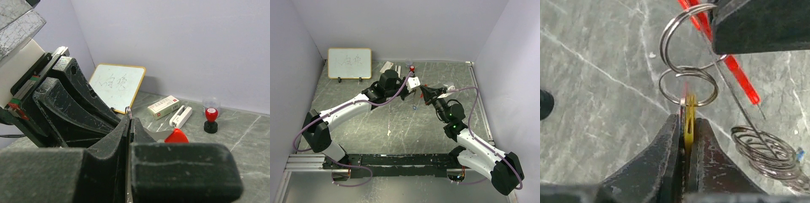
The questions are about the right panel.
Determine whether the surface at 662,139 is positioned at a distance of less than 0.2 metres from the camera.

yep

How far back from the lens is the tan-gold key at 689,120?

0.133 metres

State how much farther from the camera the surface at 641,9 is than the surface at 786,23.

0.410 metres

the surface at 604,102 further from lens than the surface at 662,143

yep

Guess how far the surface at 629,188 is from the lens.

0.079 metres

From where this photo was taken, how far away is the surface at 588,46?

0.510 metres

